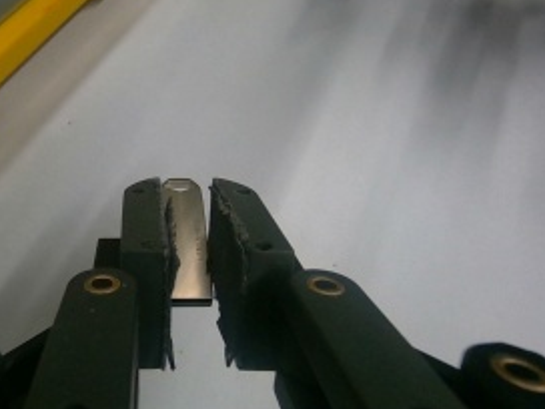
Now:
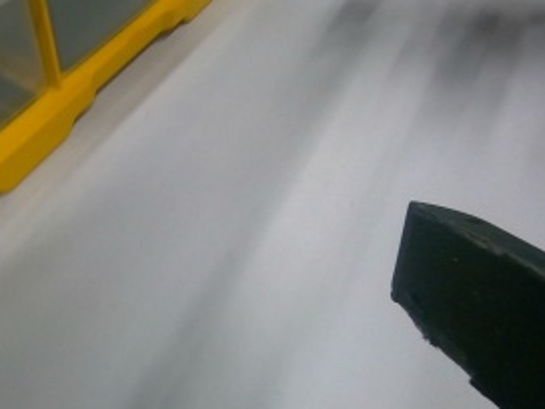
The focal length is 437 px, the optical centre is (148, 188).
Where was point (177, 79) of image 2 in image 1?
[115, 66]
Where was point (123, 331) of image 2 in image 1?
out of view
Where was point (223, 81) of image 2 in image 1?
[176, 72]
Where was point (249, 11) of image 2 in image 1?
out of view
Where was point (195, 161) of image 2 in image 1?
hidden
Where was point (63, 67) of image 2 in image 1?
out of view
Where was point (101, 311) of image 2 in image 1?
out of view
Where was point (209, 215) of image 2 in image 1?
hidden
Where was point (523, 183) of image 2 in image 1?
[528, 229]
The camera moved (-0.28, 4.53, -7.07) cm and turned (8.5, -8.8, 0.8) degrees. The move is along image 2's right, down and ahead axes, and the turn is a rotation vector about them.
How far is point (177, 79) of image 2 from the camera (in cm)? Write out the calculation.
In image 1: (115, 66)
Lens distortion: small
Without the rotation = (115, 66) rotated by (-8.5, 8.8, -0.8) degrees = (181, 134)
Shift in y = 134 - 79 = 55 px
Pixels from centre = 134 - 188 = -54 px
Depth = (focal length * move down - pixels from centre * move ahead) / shift = (437 * 4.53 - (-54) * (-7.07)) / 55 = (1979.61 - 381.78) / 55 = 1597.83 / 55 = 29.1 cm
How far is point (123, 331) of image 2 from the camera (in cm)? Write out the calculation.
In image 1: out of view, so can't triangulate
Estimated depth ≈ 18.9 cm
